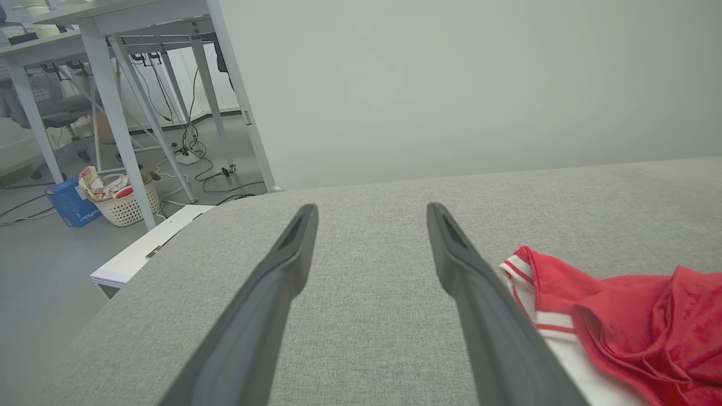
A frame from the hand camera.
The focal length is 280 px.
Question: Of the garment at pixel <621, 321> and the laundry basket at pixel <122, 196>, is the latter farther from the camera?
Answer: Yes

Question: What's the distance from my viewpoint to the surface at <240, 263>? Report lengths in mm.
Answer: 333 mm

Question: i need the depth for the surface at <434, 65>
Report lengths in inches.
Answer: 22.3 in

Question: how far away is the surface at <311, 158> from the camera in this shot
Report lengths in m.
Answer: 0.722 m

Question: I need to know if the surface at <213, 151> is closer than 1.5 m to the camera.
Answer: No

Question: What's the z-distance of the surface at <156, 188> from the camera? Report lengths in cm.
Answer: 154.7 cm

